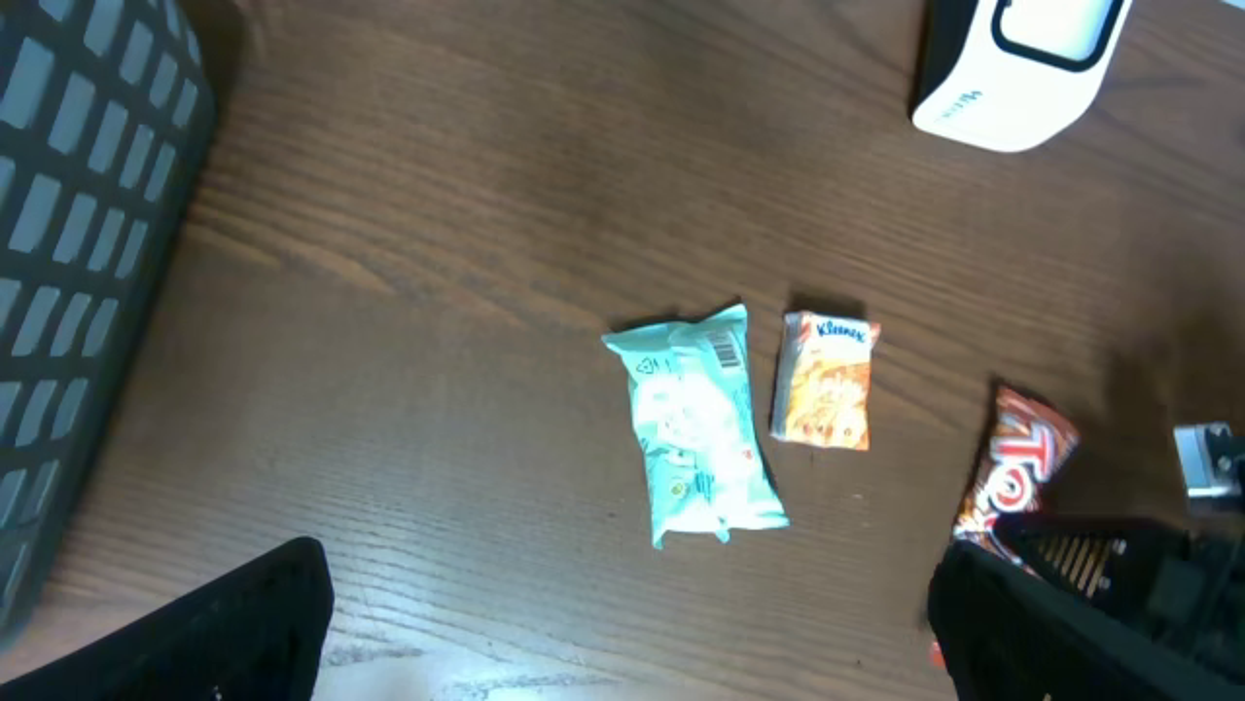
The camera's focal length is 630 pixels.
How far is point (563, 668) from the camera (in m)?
0.348
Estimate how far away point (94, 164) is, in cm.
23.5
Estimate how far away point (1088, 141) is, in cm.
42.7
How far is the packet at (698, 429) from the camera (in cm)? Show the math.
Actual span ≈ 12.0 cm
Edge pixels: (674, 323), (724, 540)
Span in pixels = √((724 − 674)² + (540 − 323)²) = 223 px
Distance = focal length × actual span ÷ span in pixels = 630 × 12.0 ÷ 223 = 33.9 cm
